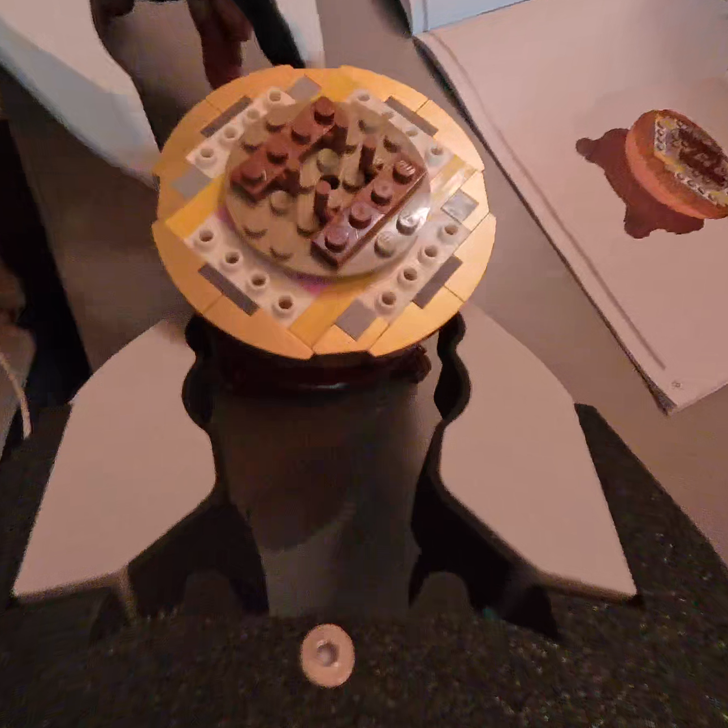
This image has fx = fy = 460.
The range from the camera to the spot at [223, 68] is 15.8 cm.
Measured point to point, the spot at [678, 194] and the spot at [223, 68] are 19.5 cm apart.
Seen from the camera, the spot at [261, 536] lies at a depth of 14.4 cm.
